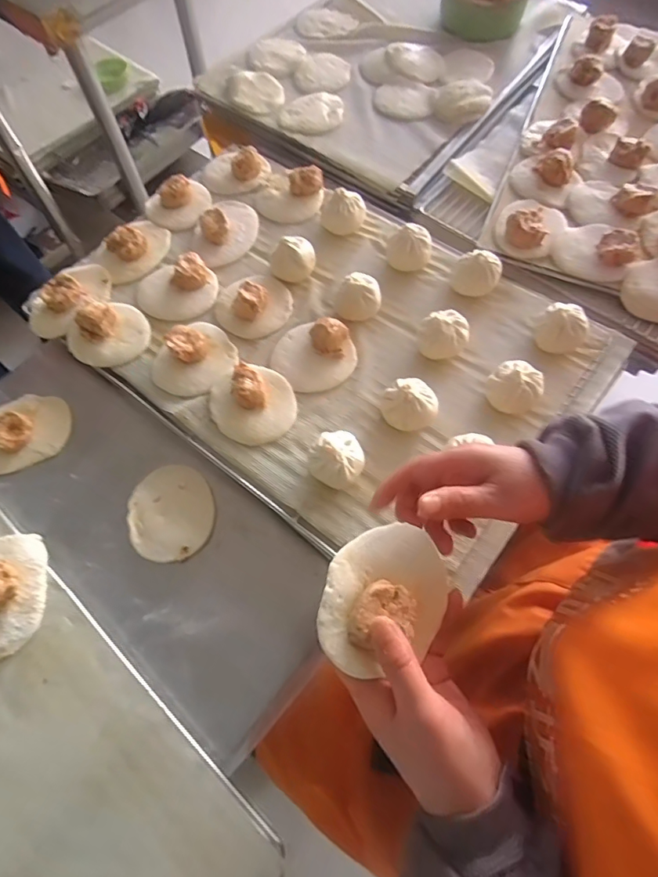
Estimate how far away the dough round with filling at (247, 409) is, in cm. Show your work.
Edges: (208, 405), (298, 405)
Real size: about 9.4 cm
Size in the image = 298 - 208 = 90 px
Focal length: about 480 px
Depth = focal length * real size / size in the image = 480 * 9.4 / 90 = 50.1 cm
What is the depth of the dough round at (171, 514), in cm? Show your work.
Edges: (169, 464), (169, 564)
Real size: about 10.5 cm
Size in the image = 564 - 464 = 100 px
Depth = focal length * real size / size in the image = 480 * 10.5 / 100 = 50.4 cm
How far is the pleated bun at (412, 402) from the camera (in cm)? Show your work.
Edges: (379, 405), (438, 405)
Real size: about 6.1 cm
Size in the image = 438 - 379 = 59 px
Depth = focal length * real size / size in the image = 480 * 6.1 / 59 = 49.6 cm
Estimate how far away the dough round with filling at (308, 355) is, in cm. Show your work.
Edges: (269, 358), (358, 358)
Real size: about 9.7 cm
Size in the image = 358 - 269 = 89 px
Depth = focal length * real size / size in the image = 480 * 9.7 / 89 = 52.3 cm
